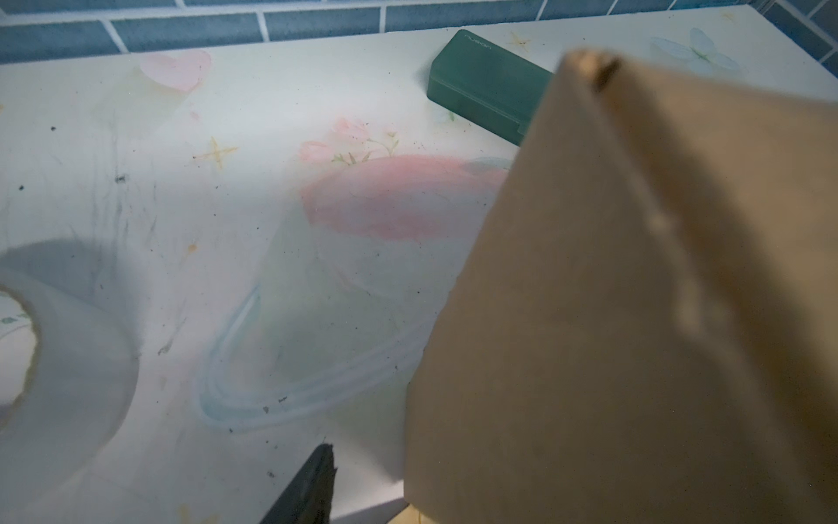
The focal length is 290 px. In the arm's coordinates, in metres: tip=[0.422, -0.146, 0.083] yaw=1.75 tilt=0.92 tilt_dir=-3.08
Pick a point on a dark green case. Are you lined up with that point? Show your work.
Dark green case: pixel (484, 82)
Spot straight below the gripper: (385, 450)
Offset right in the image ≈ 0.078 m
Offset up in the image ≈ 0.261 m
Image right, in the arm's axes = (cos(yaw), sin(yaw)) = (cos(1.75), sin(1.75)) = (-0.178, 0.984)
Image up, in the arm's axes = (-sin(yaw), cos(yaw)) = (-0.984, -0.178)
Move = offset right × image right + offset up × image up = 0.078 × (-0.178, 0.984) + 0.261 × (-0.984, -0.178) = (-0.271, 0.030) m
Target = tip + move = (0.422, -0.146) + (-0.271, 0.030) = (0.151, -0.116) m
Distance to move = √((-0.271)² + 0.030²) = 0.273 m
Lined up (within 0.02 m)? 0.273 ≥ 0.02, so no
